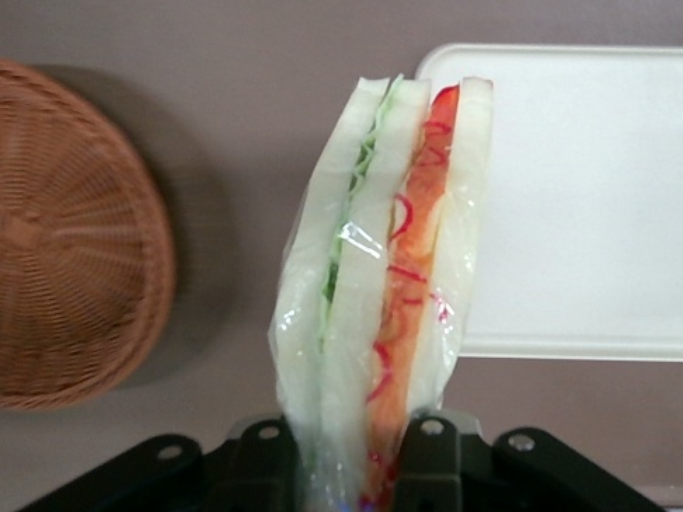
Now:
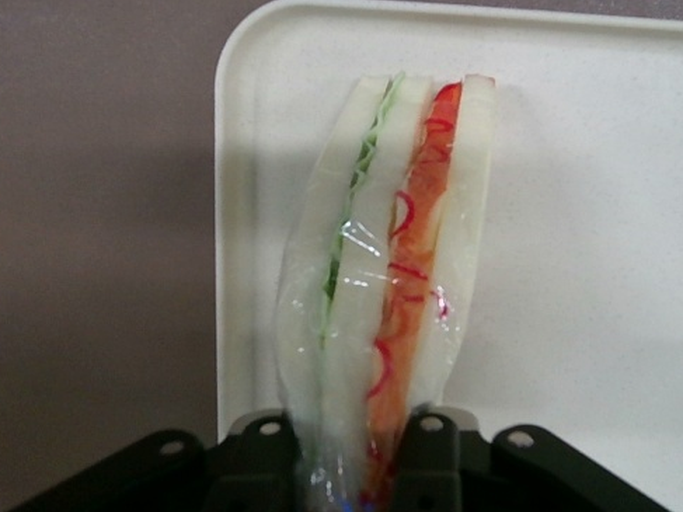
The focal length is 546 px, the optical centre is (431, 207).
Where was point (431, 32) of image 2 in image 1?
[512, 55]
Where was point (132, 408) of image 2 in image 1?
hidden
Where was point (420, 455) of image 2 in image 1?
on the gripper
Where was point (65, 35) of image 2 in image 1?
[329, 65]
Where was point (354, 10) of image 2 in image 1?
[475, 47]
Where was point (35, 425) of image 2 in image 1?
hidden
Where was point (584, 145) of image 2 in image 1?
[585, 104]
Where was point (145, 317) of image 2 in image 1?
hidden
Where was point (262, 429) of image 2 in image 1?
on the gripper
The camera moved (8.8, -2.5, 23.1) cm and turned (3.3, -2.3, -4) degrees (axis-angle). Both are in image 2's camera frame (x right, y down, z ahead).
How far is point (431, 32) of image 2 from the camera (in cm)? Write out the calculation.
Same point in image 1: (512, 55)
Lens distortion: small
Without the rotation = (512, 55) rotated by (-3.3, 2.3, 4) degrees = (543, 94)
Disparity in x = 543 - 431 = 112 px
Pixels from centre = 543 - 431 = 112 px
Depth = (focal length × move right - pixels from centre × move ahead) / disparity = (546 × 8.8 - 112 × 23.1) / 112 = (4804.8 - 2587.2) / 112 = 2217.6 / 112 = 19.8 cm
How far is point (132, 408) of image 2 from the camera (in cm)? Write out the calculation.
Same point in image 1: hidden, so can't triangulate
Depth ≈ 24.3 cm
